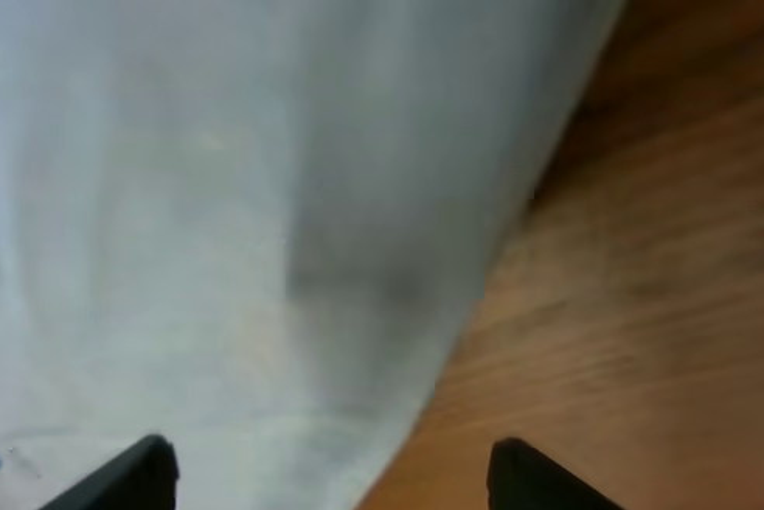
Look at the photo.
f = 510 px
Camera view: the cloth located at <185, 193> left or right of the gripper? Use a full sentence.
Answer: With respect to the fingers, the cloth located at <185, 193> is located on the left.
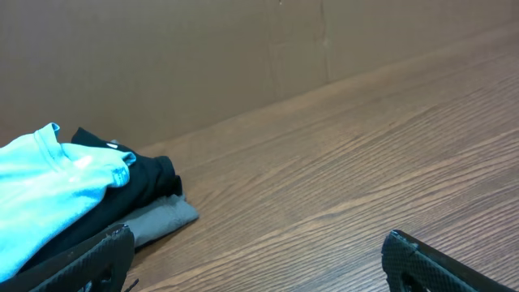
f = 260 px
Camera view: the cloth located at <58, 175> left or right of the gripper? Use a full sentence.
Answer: With respect to the fingers, the cloth located at <58, 175> is located on the left.
